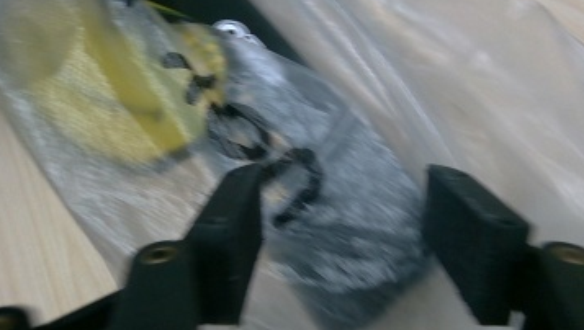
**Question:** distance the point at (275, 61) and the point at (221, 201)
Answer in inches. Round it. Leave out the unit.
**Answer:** 3

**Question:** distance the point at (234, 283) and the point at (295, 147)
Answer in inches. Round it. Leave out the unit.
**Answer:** 3

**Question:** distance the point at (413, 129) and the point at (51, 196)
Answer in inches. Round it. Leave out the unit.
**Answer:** 8

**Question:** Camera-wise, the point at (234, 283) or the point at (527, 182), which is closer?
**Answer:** point at (234, 283)

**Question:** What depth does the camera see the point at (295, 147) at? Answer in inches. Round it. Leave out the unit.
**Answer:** 5

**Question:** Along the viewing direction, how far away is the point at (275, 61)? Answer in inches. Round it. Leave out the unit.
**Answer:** 6

